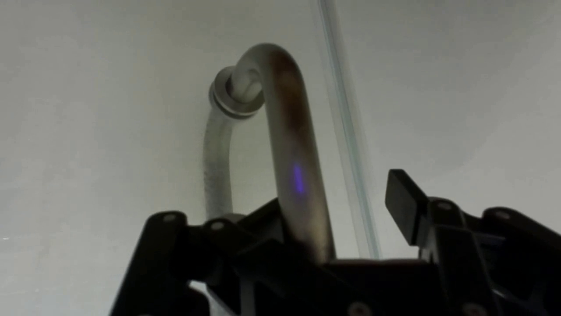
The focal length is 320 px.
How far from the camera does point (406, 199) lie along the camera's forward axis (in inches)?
5.50

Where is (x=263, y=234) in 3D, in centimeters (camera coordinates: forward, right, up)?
(12.0, -0.8, -2.8)

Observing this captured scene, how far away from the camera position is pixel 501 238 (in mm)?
111

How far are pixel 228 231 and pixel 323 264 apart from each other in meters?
0.04

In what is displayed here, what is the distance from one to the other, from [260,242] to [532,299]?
9.0 centimetres

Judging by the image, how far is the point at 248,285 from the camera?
0.09 metres

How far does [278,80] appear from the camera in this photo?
12.8 centimetres

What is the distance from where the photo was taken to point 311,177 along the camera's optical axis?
115 millimetres

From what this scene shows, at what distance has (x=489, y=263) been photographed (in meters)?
0.12

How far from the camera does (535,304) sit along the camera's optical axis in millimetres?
102

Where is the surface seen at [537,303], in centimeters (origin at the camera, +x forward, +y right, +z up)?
(10.2, 8.0, -4.6)

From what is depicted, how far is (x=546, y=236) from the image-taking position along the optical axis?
105 millimetres

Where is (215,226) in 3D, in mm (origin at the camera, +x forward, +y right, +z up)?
(111, -23, -23)

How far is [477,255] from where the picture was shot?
90 millimetres
